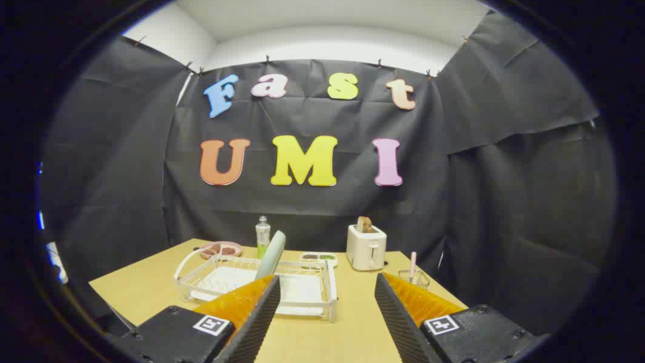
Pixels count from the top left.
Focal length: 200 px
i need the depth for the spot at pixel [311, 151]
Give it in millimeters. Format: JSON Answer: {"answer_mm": 1069}
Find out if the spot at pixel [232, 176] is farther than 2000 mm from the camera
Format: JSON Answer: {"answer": false}
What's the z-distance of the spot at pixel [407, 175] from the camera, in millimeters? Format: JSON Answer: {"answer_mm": 1060}
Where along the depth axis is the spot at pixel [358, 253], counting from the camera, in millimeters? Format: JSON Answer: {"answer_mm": 674}
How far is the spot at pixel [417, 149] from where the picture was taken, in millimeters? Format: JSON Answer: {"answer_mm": 1079}
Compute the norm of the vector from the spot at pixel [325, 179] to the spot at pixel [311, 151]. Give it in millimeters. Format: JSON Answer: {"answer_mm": 193}
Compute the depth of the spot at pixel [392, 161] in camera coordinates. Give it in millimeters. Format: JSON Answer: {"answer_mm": 1065}
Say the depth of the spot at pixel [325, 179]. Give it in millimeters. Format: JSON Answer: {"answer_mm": 1052}
